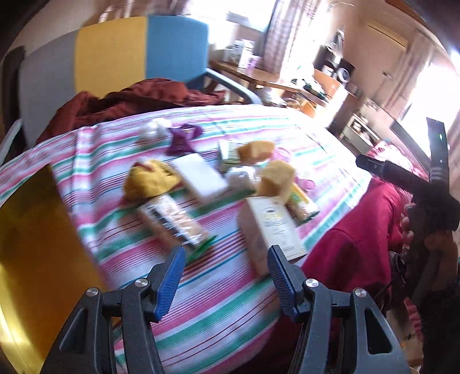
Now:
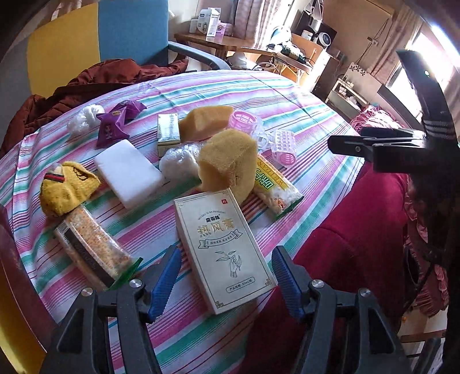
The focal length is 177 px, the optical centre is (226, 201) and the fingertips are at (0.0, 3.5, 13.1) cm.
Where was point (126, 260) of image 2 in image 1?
[205, 235]
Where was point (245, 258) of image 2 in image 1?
[289, 235]
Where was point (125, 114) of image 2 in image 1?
[193, 134]
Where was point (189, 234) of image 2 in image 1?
[258, 217]
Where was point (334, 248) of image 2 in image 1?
[341, 244]
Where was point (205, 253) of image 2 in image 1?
[267, 229]
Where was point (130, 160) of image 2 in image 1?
[202, 169]
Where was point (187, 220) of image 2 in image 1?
[256, 209]
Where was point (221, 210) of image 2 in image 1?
[275, 207]
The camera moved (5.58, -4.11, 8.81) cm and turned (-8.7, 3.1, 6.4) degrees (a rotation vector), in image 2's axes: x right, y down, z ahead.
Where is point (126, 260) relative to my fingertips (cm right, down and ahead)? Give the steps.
In image 1: (205, 235)
Lens distortion: too large to triangulate
Depth ≈ 13.6 cm
Right of the camera ≈ -9.1 cm
Down from the camera ≈ 5.4 cm
Offset = (right, down, depth) - fingertips = (-9.1, 5.4, 13.6) - (0.0, 3.5, 13.1) = (-9.1, 1.9, 0.5) cm
Between the fingers? no
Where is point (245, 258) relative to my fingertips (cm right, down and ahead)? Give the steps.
In image 1: (289, 235)
Lens distortion: small
With the camera's turn undone = (289, 235) rotated by (8.7, -3.1, -6.4) degrees = (279, 201)
Parallax in y = 201 - 258 = -57 px
Pixels from centre = 201 - 201 = 0 px
Depth = (focal length * move down - pixels from centre * move ahead) / parallax = (177 * (-4.11) - 0 * 8.81) / (-57) = (-727.47 - 0) / (-57) = -727.47 / (-57) = 12.8 cm
Right of the camera ≈ 1.4 cm
Down from the camera ≈ 4.3 cm
Offset = (right, down, depth) - fingertips = (1.4, 4.3, 12.8) - (0.0, 3.5, 13.1) = (1.4, 0.8, -0.3) cm
Between the fingers? yes
